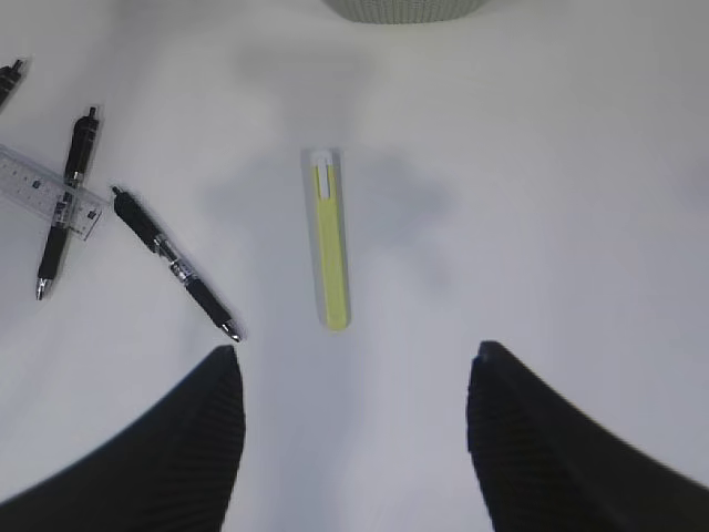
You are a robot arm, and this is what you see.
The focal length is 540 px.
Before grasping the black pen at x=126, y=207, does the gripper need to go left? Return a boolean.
True
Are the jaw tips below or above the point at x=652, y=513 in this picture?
Above.
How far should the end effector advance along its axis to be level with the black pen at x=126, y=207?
Approximately 11.0 in.
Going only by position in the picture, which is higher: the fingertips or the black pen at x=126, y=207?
The black pen at x=126, y=207.
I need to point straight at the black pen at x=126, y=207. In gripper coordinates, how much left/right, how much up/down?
Left by 6.2 in, down by 2.6 in.
